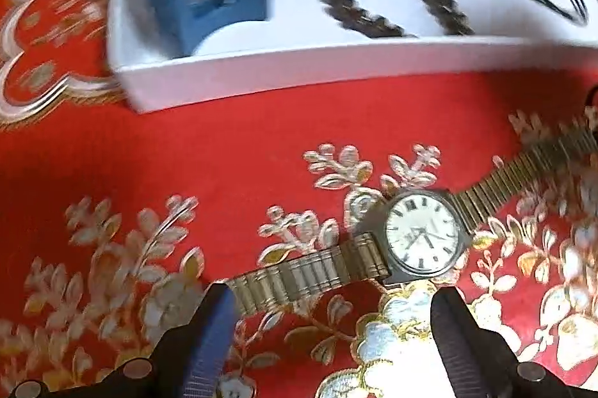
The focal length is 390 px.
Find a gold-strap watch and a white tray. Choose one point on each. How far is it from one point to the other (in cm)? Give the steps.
Gold-strap watch: at (413, 236), depth ~ 14.6 cm
White tray: at (292, 48), depth ~ 13.6 cm
Gap in the image plane ~ 8.2 cm
Depth gap = 14.6 - 13.6 = 1.0 cm
Straight-line distance = sqrt(gap in the image plane**2 + depth gap**2) = sqrt(8.2**2 + 1.0**2) = 8.3 cm
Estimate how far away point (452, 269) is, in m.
0.15
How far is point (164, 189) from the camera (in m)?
0.14
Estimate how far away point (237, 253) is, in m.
0.14
